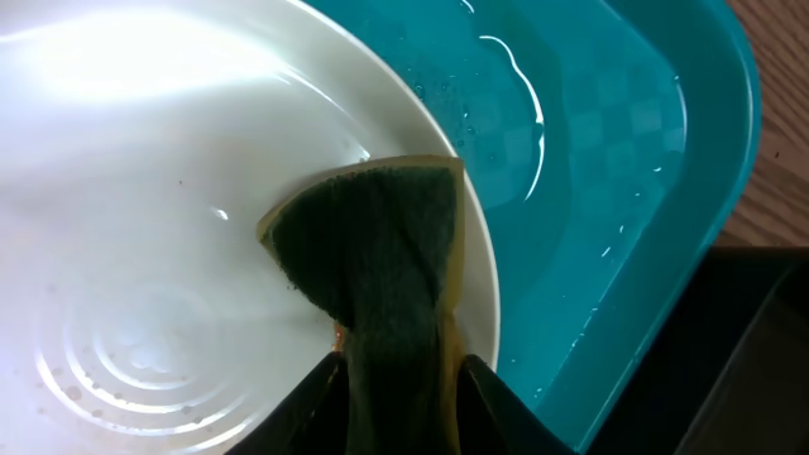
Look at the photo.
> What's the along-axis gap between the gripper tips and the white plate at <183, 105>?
In the pointing direction, the distance still to close between the jaws and the white plate at <183, 105> is 4.2 centimeters.
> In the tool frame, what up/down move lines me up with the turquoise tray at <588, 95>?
The up/down move of the end effector in its own frame that lines it up with the turquoise tray at <588, 95> is 5.4 centimeters up.
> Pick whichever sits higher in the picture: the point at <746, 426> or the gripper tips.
The gripper tips are higher in the picture.
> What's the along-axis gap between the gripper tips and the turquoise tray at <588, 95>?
In the pointing direction, the distance still to close between the jaws and the turquoise tray at <588, 95> is 7.4 centimeters.
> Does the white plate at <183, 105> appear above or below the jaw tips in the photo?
The white plate at <183, 105> appears above the jaw tips in the photo.
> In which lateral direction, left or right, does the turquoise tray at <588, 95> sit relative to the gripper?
To grasp the turquoise tray at <588, 95>, the jaws have to slide right.
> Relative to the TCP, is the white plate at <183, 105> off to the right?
No
